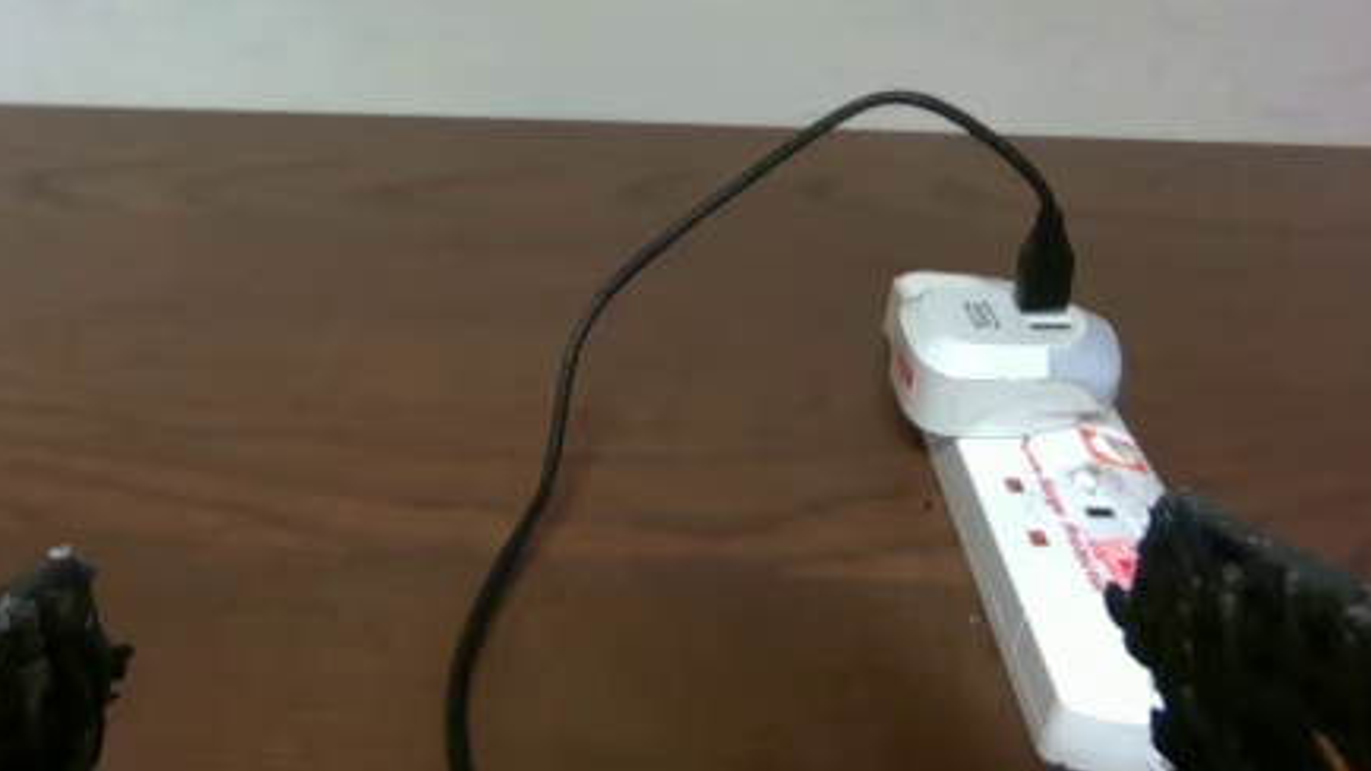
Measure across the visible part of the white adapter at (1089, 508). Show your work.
Actual size ≈ 6.3 cm
Opposite edges: (964, 546), (1161, 487)
Apparent size = √((1161 − 964)² + (546 − 487)²) = 206 px
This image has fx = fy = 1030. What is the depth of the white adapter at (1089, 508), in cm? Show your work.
Depth = focal length × actual size / apparent size = 1030 × 6.3 / 206 = 31.5 cm
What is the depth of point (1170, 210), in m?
0.523
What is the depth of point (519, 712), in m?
0.274
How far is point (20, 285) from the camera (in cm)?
46.1
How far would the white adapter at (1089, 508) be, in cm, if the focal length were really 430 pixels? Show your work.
Depth = focal length × actual size / apparent size = 430 × 6.3 / 206 = 13.2 cm
